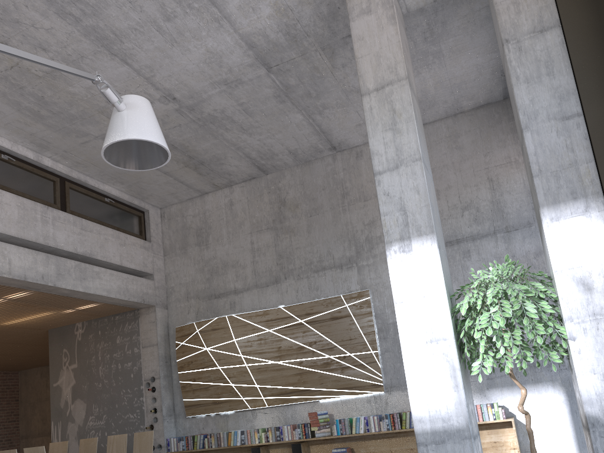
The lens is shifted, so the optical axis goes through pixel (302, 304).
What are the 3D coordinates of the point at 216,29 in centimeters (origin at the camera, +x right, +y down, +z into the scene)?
(-87, -281, 529)

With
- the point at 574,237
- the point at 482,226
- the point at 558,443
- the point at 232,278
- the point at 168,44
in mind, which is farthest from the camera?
the point at 232,278

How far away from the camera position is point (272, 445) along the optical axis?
26.2 feet

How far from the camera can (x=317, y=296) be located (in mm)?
8027

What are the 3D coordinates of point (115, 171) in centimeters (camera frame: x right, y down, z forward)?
(-287, -204, 795)

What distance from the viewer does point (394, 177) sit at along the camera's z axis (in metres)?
4.18

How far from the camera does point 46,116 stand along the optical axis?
6.37 meters

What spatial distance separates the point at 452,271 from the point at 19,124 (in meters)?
5.97

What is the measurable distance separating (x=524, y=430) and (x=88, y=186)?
7.20 m

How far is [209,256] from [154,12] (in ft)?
14.6

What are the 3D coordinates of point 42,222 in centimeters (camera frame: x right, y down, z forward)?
(-352, -112, 702)

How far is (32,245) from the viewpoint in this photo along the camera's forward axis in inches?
273

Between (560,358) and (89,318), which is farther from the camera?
(89,318)

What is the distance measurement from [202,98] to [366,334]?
3900 mm

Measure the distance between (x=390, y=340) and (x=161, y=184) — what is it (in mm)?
4509

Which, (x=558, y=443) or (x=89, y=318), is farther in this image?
(x=89, y=318)

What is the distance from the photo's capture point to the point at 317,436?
740cm

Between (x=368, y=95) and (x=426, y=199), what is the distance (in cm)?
107

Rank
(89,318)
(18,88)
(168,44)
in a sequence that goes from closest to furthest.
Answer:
1. (168,44)
2. (18,88)
3. (89,318)

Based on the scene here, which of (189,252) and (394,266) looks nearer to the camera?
(394,266)

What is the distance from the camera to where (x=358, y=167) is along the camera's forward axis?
8.03m

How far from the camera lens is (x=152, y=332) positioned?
882 centimetres

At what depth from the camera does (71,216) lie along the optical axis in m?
7.52
